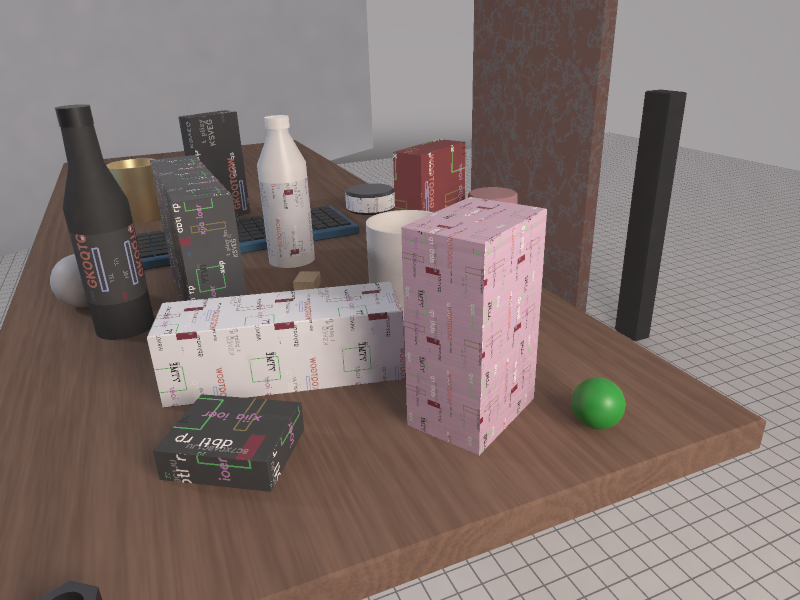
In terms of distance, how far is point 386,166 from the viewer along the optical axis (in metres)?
5.134

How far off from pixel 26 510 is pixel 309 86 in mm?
5008

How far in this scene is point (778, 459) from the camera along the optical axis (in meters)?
1.640

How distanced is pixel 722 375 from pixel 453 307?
1.928 m

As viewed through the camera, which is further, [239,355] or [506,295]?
[239,355]

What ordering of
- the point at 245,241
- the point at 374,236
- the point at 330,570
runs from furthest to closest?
the point at 245,241 > the point at 374,236 > the point at 330,570

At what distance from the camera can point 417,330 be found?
445mm

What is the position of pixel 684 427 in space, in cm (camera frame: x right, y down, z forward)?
(22.1, 9.9, 47.5)

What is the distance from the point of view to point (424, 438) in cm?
47.3

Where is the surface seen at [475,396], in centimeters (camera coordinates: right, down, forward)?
(5.3, 6.8, 43.3)

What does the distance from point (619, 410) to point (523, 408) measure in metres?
0.077

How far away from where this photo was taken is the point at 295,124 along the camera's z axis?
4.982m

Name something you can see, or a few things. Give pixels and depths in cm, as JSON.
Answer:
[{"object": "ball", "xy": [598, 403], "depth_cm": 45.5}, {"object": "cup", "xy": [137, 187], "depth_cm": 99.8}]

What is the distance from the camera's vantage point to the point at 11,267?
10.437 ft

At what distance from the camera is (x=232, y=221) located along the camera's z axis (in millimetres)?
579

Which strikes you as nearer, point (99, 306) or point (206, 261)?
point (206, 261)

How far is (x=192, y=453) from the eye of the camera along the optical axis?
42.2 cm

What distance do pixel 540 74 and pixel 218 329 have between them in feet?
5.726
